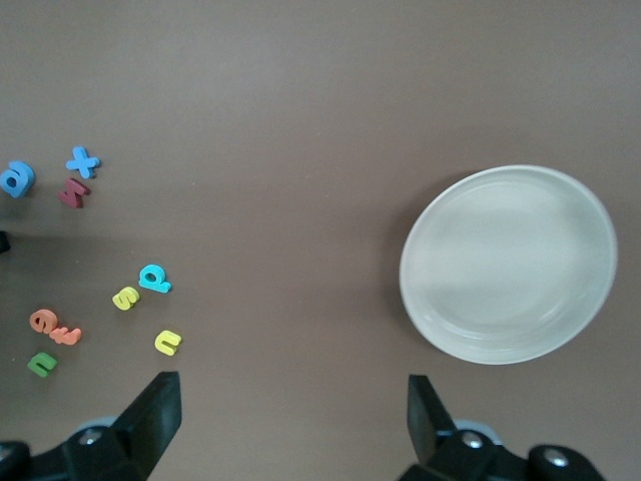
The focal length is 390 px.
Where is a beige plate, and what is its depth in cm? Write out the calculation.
Location: (509, 263)
Endpoints: (409, 314), (608, 215)
Size in the image = √((608 - 409)² + (314 - 215)²) = 222 px
Actual size ≈ 20.0 cm
Depth = focal length × actual size / size in the image = 390 × 20.0 / 222 = 35.1 cm
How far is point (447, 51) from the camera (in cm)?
33.8
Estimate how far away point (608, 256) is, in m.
0.357
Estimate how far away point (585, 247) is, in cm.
36.7
